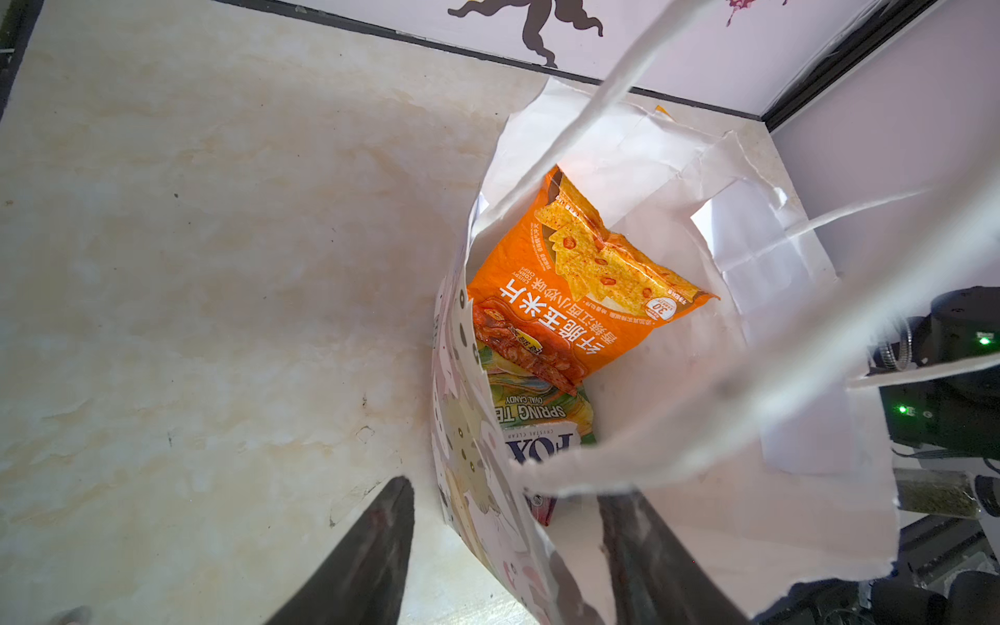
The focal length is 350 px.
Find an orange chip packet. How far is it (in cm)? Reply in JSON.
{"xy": [571, 296], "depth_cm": 24.6}
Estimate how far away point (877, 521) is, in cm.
13.0
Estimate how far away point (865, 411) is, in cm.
14.9
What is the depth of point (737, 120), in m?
0.72
